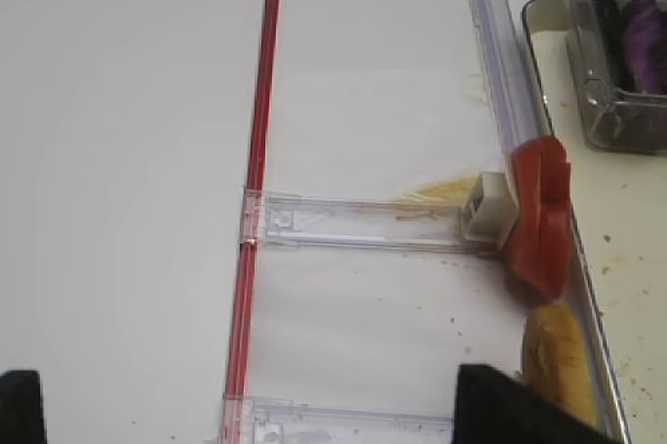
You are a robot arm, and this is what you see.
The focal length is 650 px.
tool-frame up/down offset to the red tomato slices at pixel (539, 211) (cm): 3.0 down
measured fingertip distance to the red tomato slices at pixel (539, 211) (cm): 27.0
